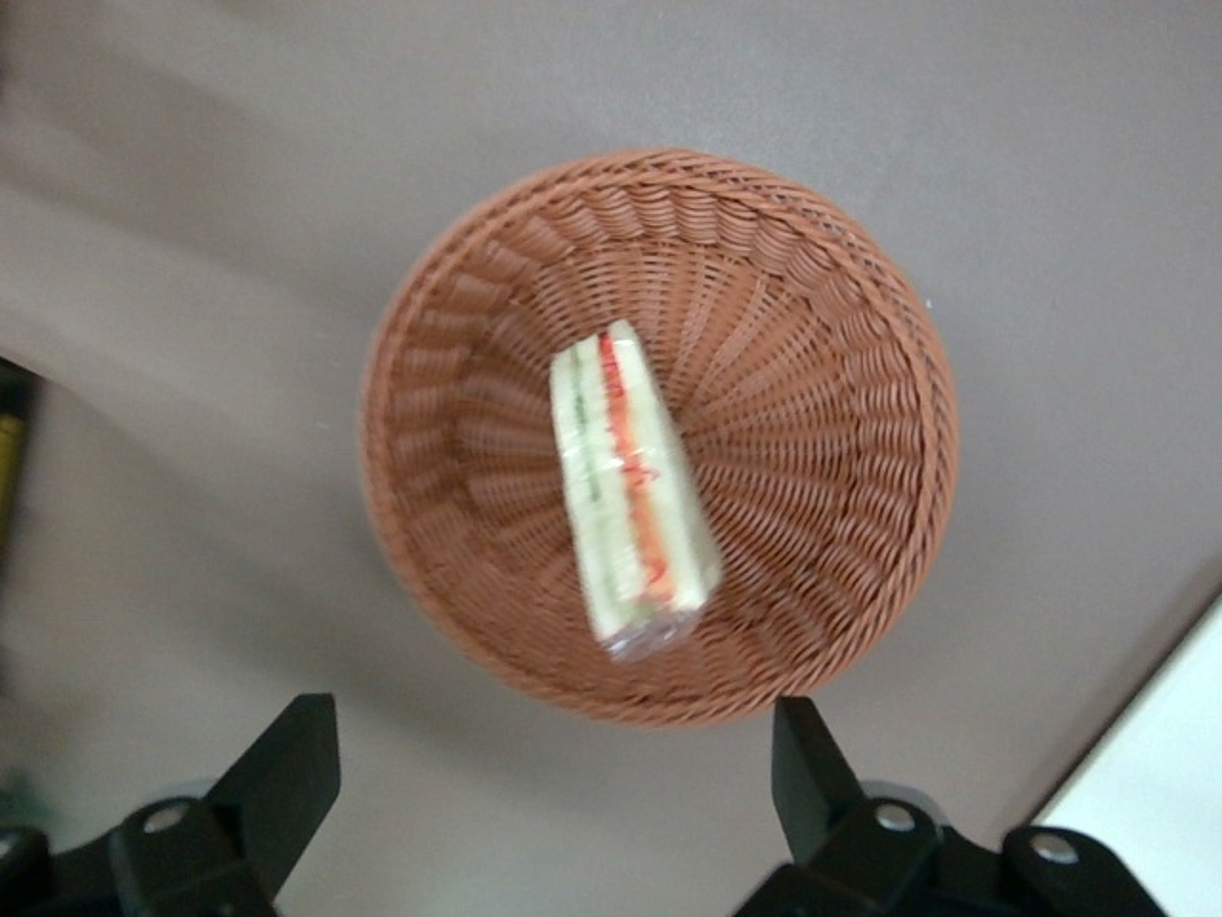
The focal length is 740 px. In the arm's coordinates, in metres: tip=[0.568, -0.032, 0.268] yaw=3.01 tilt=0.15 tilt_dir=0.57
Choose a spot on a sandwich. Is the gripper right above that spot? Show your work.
Sandwich: pixel (631, 493)
Where the gripper would land: (630, 488)
Offset right in the picture ≈ 0.000 m
Offset up in the picture ≈ -0.003 m
Picture right, in the arm's axes = (cos(yaw), sin(yaw)) = (cos(3.01), sin(3.01)) = (-0.991, 0.131)
Picture up, in the arm's axes = (-sin(yaw), cos(yaw)) = (-0.131, -0.991)
Move = offset right × picture right + offset up × picture up = 0.000 × (-0.991, 0.131) + (-0.003) × (-0.131, -0.991) = (0.000, 0.003) m
Target = tip + move = (0.568, -0.032) + (0.000, 0.003) = (0.568, -0.029) m
Distance to move = √(0.000² + 0.003²) = 0.003 m
Lined up (within 0.02 m)? 0.003 < 0.02, so yes
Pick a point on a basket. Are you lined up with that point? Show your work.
Basket: pixel (821, 383)
Where the gripper would land: (630, 488)
Offset right in the picture ≈ 0.092 m
Offset up in the picture ≈ 0.034 m
Picture right, in the arm's axes = (cos(yaw), sin(yaw)) = (cos(3.01), sin(3.01)) = (-0.991, 0.131)
Picture up, in the arm's axes = (-sin(yaw), cos(yaw)) = (-0.131, -0.991)
Move = offset right × picture right + offset up × picture up = 0.092 × (-0.991, 0.131) + 0.034 × (-0.131, -0.991) = (-0.096, -0.022) m
Target = tip + move = (0.568, -0.032) + (-0.096, -0.022) = (0.472, -0.054) m
Distance to move = √((-0.096)² + (-0.022)²) = 0.098 m
Lined up (within 0.02 m)? 0.098 ≥ 0.02, so no
